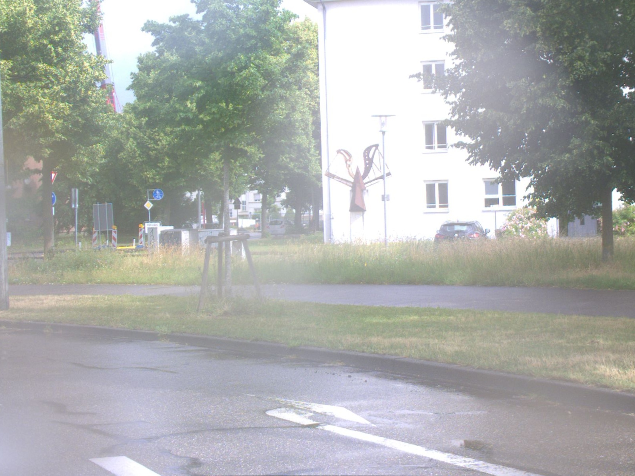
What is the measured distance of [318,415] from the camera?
10.8m

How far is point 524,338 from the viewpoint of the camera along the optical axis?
15.9 m

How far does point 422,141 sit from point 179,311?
41.8m

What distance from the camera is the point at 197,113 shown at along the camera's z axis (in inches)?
809

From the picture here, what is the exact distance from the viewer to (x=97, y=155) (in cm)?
3845

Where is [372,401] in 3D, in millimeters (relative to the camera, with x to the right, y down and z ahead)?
(474, 1402, 11736)

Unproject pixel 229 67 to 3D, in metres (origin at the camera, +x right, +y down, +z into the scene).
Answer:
(-1.39, -2.66, 21.31)

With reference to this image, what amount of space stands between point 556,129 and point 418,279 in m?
4.01

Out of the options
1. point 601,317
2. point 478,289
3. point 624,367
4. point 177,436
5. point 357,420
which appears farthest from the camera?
point 478,289

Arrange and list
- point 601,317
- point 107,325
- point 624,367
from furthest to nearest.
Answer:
point 107,325 → point 601,317 → point 624,367

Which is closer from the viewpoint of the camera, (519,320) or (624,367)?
(624,367)

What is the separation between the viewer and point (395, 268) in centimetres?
2787

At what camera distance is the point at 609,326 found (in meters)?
17.0

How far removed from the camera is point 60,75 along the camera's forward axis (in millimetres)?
26679

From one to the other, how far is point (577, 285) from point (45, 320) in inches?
366

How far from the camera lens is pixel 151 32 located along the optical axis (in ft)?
70.6

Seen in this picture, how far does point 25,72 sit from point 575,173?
39.4 feet

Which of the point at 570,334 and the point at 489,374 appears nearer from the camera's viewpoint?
the point at 489,374

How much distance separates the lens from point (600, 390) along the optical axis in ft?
36.7

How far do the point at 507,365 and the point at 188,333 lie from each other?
6167 millimetres

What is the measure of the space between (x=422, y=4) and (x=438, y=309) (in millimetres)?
43282

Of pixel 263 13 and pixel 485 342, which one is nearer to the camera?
pixel 485 342

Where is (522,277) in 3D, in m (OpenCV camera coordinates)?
(3.82, 0.72, 25.48)
